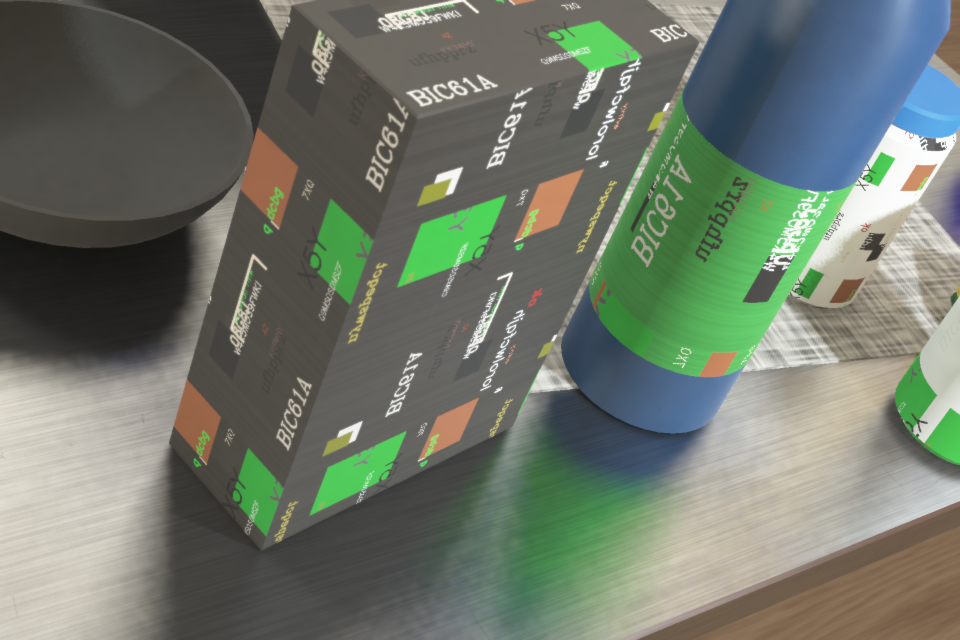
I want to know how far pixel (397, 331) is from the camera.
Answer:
56.9 cm
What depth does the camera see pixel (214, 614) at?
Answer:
58.6 cm
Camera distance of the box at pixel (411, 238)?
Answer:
52.9 cm
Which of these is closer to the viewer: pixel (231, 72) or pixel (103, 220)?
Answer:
Pixel (103, 220)
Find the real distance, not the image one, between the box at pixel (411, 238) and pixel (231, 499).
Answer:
15.7 cm
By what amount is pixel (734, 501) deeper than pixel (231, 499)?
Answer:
11.1 cm
